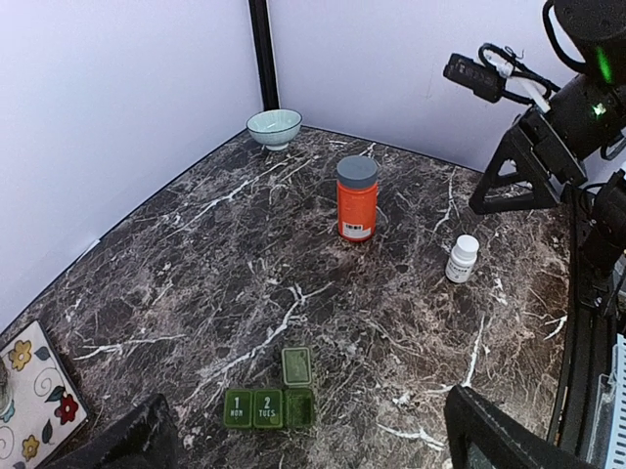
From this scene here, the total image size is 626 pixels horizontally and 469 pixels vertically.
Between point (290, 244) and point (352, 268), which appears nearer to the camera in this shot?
point (352, 268)

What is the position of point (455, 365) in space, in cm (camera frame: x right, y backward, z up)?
(16.4, -32.1, -14.1)

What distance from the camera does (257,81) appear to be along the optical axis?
0.775 meters

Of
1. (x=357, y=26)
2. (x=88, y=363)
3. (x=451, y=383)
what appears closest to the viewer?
(x=451, y=383)

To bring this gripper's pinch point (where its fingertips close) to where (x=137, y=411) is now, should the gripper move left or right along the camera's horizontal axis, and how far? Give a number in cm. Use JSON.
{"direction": "left", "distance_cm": 4.8}

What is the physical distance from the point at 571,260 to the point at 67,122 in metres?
0.820

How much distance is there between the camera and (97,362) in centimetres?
35.1

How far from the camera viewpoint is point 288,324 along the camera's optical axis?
1.254 feet

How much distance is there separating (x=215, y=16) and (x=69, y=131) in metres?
0.384

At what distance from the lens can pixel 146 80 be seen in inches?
20.61

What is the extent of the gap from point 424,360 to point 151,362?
31.4 centimetres

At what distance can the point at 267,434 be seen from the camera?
29.0 cm

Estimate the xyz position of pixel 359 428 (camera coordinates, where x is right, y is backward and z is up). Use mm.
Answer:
(53, -287, -187)

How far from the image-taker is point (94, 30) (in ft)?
1.307

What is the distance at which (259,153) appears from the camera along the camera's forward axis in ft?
2.183

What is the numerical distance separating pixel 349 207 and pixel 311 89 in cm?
45.4

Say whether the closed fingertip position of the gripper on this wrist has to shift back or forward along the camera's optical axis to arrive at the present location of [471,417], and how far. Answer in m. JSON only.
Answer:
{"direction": "back", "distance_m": 0.017}

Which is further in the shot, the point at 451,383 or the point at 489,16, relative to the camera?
the point at 489,16

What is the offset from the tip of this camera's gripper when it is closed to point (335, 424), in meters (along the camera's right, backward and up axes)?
(0.027, -0.200, -0.131)

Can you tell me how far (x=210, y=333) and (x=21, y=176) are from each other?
387 millimetres

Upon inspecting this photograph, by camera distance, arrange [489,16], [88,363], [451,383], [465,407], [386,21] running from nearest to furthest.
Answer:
[465,407] → [451,383] → [88,363] → [489,16] → [386,21]

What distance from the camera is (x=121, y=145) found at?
1.742 ft

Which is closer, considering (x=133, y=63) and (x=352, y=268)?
(x=352, y=268)

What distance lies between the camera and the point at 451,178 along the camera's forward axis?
561mm

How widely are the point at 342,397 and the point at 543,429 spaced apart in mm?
224

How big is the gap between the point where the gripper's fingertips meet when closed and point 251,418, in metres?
0.229

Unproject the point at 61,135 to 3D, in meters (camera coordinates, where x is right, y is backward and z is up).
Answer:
(-0.391, -0.424, 0.161)
